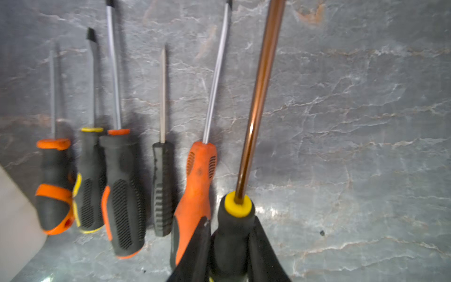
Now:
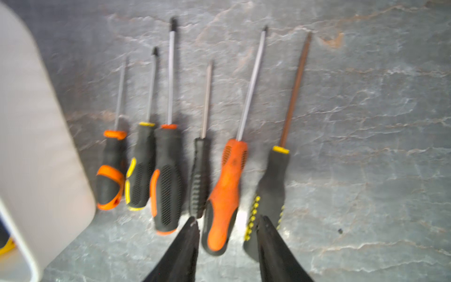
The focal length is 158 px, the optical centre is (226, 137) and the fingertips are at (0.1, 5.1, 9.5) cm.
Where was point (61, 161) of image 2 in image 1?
out of view
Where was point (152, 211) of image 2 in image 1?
[107, 235]
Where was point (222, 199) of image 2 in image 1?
[188, 216]
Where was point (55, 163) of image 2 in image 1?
out of view
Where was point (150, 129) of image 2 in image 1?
[96, 136]
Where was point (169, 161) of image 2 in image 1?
[122, 175]
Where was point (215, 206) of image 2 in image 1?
[180, 224]
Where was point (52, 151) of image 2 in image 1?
out of view
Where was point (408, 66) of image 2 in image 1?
[398, 45]
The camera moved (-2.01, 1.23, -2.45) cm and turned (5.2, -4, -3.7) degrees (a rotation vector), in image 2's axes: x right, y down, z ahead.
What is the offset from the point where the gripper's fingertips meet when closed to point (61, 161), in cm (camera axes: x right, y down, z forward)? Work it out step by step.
Same point in image 1: out of view, so can't triangulate
Depth: about 16.8 cm
Right of the camera: about -17.5 cm
Down from the camera: about 2.4 cm
Offset = (right, down, depth) - fingertips = (-17.5, 2.4, 16.8) - (0.1, 5.1, 9.5) = (-17.6, -2.7, 7.3) cm
Would closing now pinch that exact spot? no
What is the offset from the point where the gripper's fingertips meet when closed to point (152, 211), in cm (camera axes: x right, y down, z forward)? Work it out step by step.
Same point in image 1: (107, 235)
Lens distortion: small
Without the rotation = (107, 235) rotated by (-5.2, 4, 3.7) degrees = (111, 242)
Parallax in x = 111 - 152 = -41 px
Pixels from centre = 111 - 226 = -115 px
Depth = (focal length * move right - pixels from centre * move ahead) / parallax = (158 * (-2.01) - (-115) * (-2.45)) / (-41) = (-317.58 - 281.75) / (-41) = -599.33 / (-41) = 14.6 cm
Right of the camera: about -6.8 cm
Down from the camera: about 6.4 cm
Offset = (right, down, depth) - fingertips = (-6.8, 6.4, 14.6) - (0.1, 5.1, 9.5) = (-6.9, 1.3, 5.1) cm
Would closing now pinch that exact spot? no
